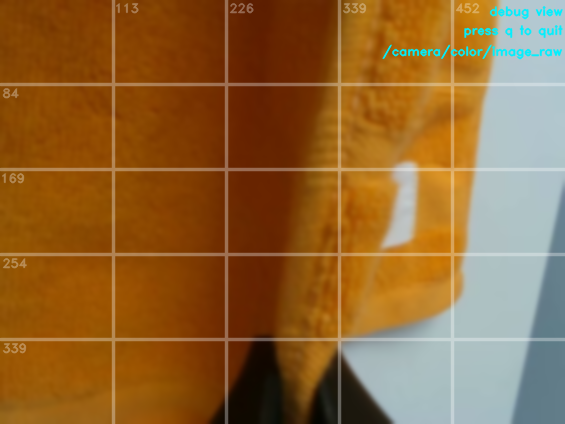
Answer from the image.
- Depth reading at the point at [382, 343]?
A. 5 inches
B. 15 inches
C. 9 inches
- C
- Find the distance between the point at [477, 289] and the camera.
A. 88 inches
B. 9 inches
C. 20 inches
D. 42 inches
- B
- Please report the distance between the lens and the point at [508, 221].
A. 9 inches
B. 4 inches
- A
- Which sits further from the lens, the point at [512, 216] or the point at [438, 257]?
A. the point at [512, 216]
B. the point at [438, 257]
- A
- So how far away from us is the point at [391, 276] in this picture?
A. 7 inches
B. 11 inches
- A
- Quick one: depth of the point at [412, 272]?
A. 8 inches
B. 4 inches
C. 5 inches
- A
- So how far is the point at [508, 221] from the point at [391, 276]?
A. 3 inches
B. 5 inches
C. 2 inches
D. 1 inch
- A
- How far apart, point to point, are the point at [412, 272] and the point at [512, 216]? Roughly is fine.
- 3 inches
